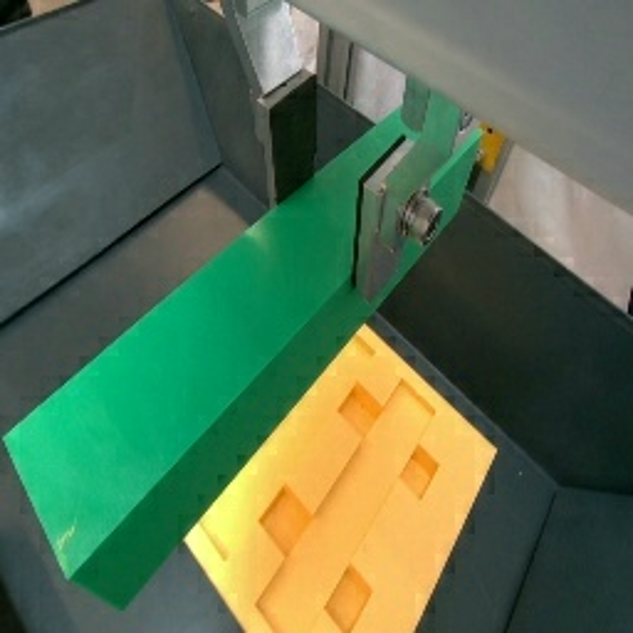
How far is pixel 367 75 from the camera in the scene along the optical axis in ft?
1.705

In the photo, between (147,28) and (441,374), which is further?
(147,28)

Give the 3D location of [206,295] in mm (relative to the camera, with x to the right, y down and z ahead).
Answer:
(-33, -5, 125)

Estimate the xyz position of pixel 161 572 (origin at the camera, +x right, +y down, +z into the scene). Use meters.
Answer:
(-0.130, 0.170, 0.337)

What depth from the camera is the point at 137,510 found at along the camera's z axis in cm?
9.4

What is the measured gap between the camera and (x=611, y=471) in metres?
0.358

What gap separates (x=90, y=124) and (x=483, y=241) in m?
0.472

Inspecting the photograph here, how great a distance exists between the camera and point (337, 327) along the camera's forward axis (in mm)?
136

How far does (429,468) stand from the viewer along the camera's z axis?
0.358 meters

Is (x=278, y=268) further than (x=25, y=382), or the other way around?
(x=25, y=382)

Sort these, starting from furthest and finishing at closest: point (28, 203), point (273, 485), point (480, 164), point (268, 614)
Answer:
point (28, 203) → point (480, 164) → point (273, 485) → point (268, 614)

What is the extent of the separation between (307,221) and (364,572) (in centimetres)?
24.2

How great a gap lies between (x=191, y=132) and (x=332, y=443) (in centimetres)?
39.9

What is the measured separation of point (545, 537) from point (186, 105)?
0.584 metres

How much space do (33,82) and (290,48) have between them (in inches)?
18.53

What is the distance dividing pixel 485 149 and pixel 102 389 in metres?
0.398

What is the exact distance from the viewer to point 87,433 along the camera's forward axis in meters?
0.100

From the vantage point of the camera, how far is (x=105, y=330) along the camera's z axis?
0.441 metres

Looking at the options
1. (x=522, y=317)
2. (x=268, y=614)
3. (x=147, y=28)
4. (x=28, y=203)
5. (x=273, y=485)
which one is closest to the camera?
(x=268, y=614)

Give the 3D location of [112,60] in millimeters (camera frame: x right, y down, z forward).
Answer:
(-253, -246, 491)

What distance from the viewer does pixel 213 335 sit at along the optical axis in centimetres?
11.7

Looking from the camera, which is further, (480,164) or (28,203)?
(28,203)

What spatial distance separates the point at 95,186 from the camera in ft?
1.583
